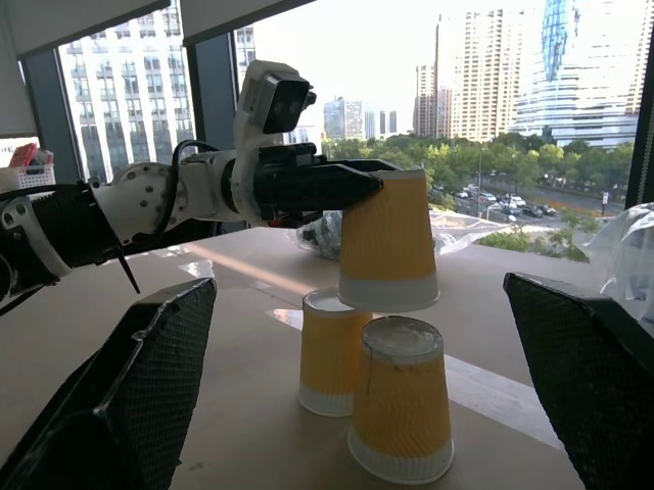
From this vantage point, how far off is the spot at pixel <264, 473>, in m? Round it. 0.26 metres.
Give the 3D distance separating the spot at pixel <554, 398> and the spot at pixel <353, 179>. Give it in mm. 183 millimetres.
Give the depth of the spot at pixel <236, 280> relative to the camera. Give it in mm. 607 millimetres.
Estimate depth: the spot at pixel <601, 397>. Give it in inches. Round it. 3 inches.
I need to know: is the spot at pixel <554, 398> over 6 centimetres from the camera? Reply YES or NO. YES.
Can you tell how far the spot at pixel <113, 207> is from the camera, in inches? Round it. 12 inches.
